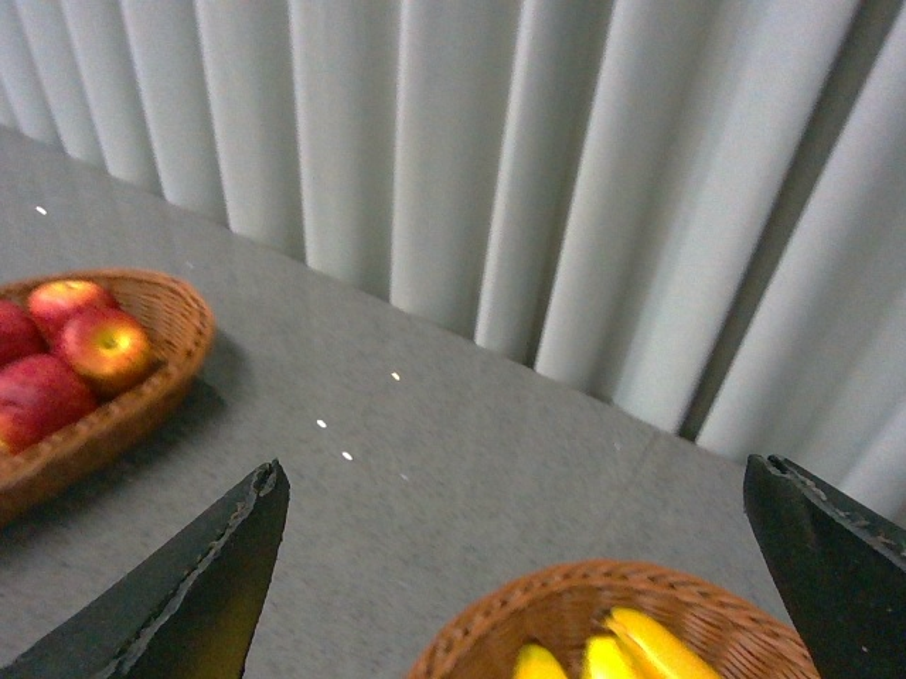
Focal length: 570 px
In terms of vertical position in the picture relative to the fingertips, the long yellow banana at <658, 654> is further down.
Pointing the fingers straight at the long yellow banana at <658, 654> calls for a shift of 10 centimeters right and 23 centimeters down.
